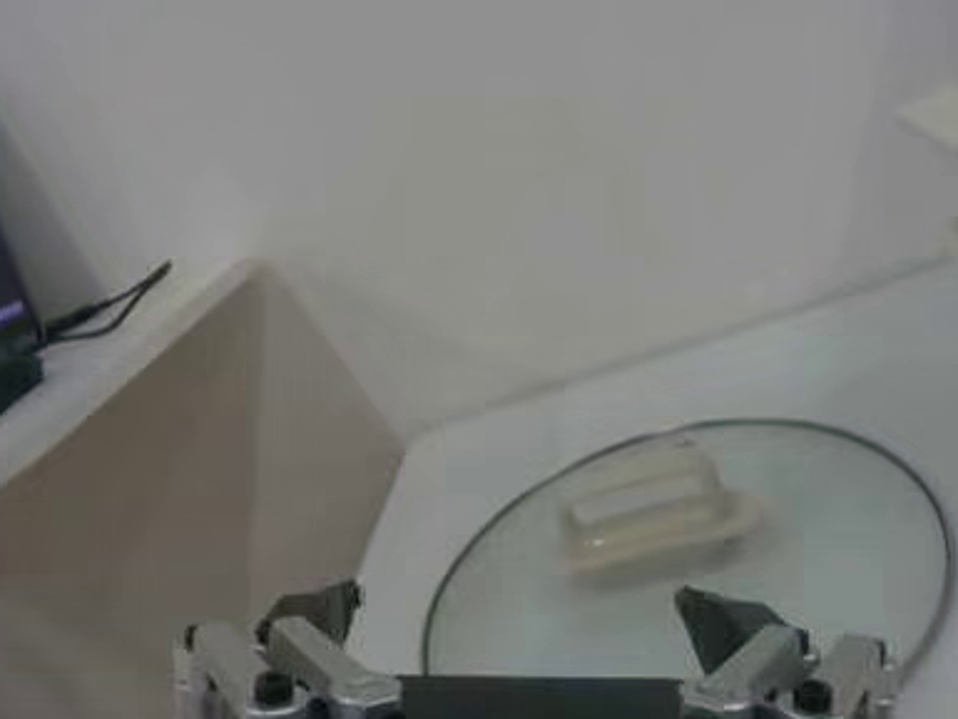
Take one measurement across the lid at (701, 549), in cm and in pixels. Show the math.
Actual size ≈ 28.0 cm
Endpoints: (464, 549), (951, 549)
Size in pixels = 951 - 464 = 487 px
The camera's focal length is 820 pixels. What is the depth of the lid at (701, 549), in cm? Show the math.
Depth = focal length × actual size / size in pixels = 820 × 28.0 / 487 = 47.1 cm
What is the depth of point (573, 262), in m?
0.66
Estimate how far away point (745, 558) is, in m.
0.43
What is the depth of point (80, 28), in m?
0.63
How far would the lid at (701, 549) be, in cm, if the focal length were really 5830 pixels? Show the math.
Depth = focal length × actual size / size in pixels = 5830 × 28.0 / 487 = 335.2 cm
